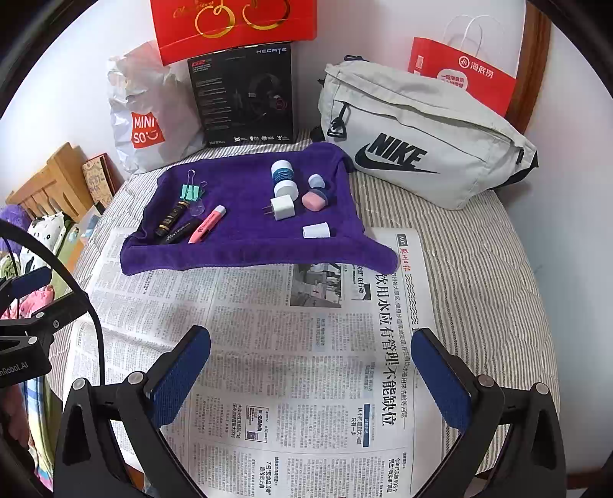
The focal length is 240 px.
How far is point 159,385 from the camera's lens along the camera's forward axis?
6.0 centimetres

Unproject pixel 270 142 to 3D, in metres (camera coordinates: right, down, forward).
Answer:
(-0.092, -0.262, 0.475)

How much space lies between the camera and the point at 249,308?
0.880 ft

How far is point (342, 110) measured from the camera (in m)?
0.338

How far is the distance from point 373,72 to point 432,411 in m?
0.489

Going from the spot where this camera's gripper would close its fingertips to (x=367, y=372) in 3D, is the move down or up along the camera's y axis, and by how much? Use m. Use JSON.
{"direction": "down", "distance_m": 0.081}

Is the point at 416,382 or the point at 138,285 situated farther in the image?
the point at 138,285

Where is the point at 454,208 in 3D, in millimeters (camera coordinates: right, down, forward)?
(257, -94, 362)

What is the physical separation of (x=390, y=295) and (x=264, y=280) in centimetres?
15.8

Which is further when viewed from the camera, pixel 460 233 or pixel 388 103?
pixel 460 233

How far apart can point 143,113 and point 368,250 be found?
47.3cm

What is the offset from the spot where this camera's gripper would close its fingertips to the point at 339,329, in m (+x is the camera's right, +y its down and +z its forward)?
(0.030, 0.040, 0.125)

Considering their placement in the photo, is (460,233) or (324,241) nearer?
(324,241)

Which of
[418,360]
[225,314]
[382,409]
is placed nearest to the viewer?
[418,360]

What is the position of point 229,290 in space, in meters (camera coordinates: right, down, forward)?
(-0.102, 0.037, 0.282)

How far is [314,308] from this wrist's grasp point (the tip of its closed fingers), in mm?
141

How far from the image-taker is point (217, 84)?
348mm

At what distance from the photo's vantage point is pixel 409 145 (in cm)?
31.8

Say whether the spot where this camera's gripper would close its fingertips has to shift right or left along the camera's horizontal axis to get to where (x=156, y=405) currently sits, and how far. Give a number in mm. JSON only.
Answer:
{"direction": "left", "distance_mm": 53}

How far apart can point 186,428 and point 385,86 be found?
54.6cm

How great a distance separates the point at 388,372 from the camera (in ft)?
0.728

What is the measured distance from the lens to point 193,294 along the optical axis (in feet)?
0.910

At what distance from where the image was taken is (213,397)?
0.203 m

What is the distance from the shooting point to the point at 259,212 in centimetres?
34.9

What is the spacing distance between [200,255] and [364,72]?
386mm

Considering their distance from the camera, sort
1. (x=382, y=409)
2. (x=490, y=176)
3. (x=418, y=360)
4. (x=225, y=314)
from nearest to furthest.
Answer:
(x=418, y=360), (x=382, y=409), (x=225, y=314), (x=490, y=176)

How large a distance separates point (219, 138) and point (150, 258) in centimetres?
32.8
